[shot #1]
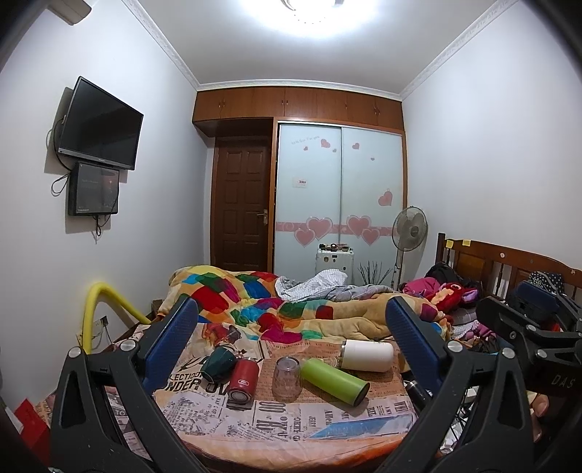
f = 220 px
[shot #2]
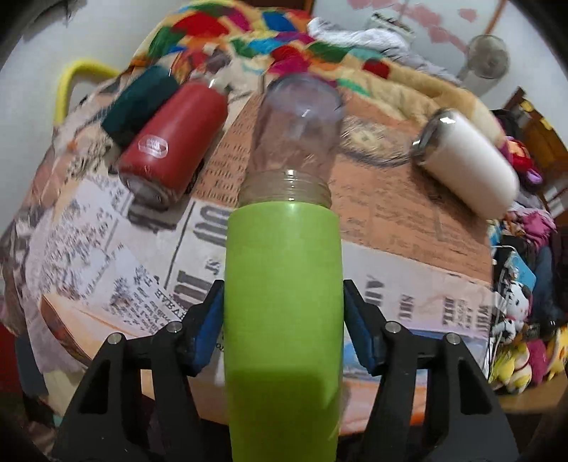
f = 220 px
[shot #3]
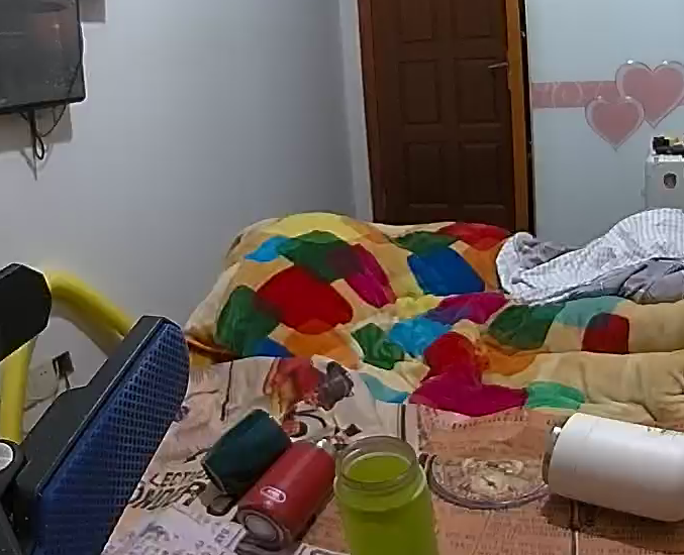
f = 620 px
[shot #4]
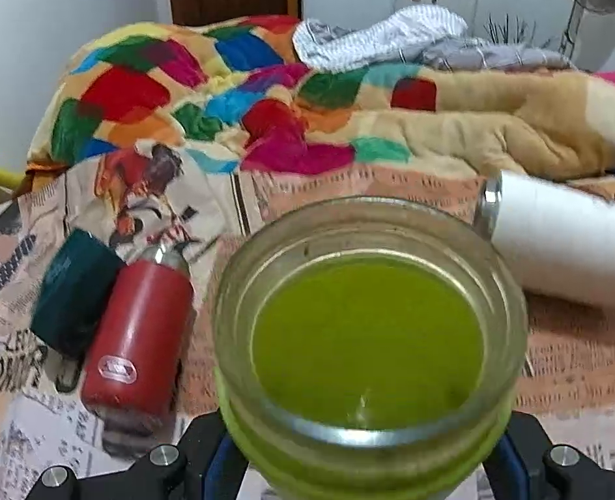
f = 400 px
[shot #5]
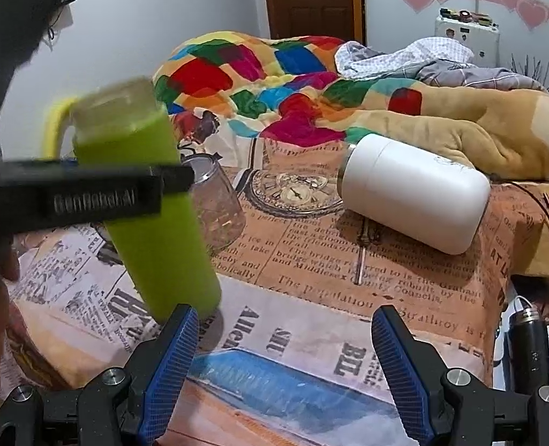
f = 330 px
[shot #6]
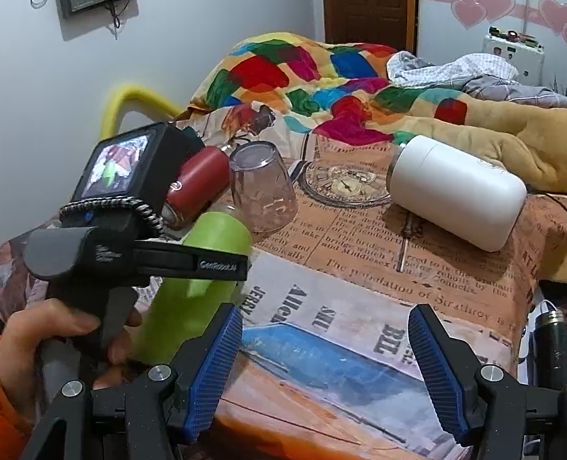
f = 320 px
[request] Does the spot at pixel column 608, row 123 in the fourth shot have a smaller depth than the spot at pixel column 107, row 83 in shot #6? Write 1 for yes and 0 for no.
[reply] 1
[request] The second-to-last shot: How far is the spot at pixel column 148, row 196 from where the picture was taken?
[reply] 13 centimetres
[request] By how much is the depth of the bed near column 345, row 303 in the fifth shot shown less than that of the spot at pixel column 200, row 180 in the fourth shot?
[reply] 24 centimetres
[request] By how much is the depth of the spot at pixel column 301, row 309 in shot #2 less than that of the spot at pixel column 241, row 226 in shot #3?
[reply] 239 centimetres
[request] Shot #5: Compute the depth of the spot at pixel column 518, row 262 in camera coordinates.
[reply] 40 centimetres
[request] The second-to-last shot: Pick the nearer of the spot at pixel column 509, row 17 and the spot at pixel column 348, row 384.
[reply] the spot at pixel column 348, row 384
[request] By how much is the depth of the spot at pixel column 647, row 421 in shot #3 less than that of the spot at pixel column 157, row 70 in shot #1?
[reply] 53 centimetres
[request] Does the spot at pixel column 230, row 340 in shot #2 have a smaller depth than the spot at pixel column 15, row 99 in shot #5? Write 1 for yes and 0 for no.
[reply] 1
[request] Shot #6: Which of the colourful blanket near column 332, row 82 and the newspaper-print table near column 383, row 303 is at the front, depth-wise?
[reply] the newspaper-print table
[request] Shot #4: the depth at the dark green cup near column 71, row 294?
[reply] 26 centimetres
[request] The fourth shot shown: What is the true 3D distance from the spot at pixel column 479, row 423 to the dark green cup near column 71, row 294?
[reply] 29 centimetres
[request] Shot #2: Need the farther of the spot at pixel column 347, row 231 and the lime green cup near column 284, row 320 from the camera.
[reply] the spot at pixel column 347, row 231
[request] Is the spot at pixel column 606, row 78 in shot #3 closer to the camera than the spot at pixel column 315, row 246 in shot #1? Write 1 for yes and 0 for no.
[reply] 1
